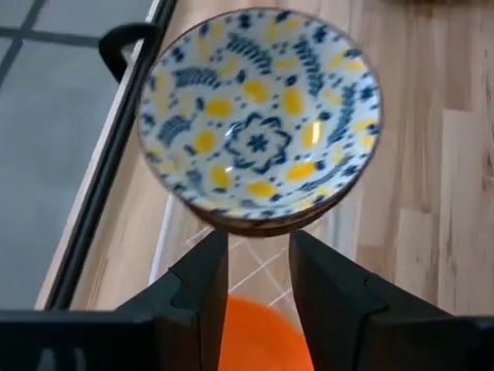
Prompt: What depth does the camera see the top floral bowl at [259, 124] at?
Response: 0.205 m

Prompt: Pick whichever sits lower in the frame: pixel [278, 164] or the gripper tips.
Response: the gripper tips

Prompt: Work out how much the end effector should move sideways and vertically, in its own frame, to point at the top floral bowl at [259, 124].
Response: right 0.005 m, then up 0.023 m

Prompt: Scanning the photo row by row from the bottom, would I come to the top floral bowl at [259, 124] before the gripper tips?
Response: no

